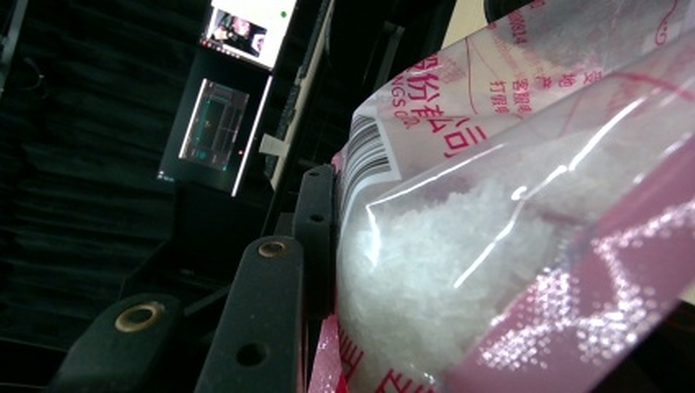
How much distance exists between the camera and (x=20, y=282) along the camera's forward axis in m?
2.010

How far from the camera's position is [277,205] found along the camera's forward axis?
134.1 centimetres

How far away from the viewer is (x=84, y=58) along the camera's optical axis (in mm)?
1949

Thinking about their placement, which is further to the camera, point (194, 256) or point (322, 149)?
point (322, 149)

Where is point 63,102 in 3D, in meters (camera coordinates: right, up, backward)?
(-1.578, 0.526, -1.958)

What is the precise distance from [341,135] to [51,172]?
1669 millimetres

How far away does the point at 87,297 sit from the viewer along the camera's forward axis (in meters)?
2.071

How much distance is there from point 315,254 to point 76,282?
2567 millimetres

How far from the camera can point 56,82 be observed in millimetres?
1946

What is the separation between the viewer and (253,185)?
6.199 feet

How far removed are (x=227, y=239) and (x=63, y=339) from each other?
117.9 cm

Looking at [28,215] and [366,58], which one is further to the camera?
[28,215]

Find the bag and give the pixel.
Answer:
[507, 228]

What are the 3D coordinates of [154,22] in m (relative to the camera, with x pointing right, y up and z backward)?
(-1.070, 0.973, -1.962)

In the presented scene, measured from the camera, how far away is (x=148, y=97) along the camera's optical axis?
2.005 m

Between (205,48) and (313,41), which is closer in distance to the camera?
(313,41)

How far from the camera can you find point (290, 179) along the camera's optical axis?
1.384 meters

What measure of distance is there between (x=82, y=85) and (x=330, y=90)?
1.389 metres
